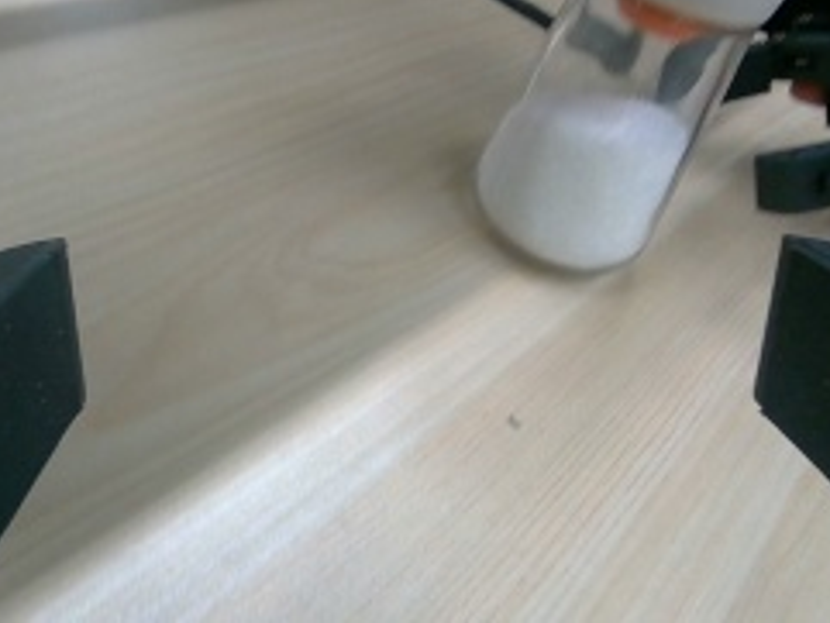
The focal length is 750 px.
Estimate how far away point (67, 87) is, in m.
0.245
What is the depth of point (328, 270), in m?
0.208
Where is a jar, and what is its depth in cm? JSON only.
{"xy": [645, 74], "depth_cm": 20.0}
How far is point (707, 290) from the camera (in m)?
0.244
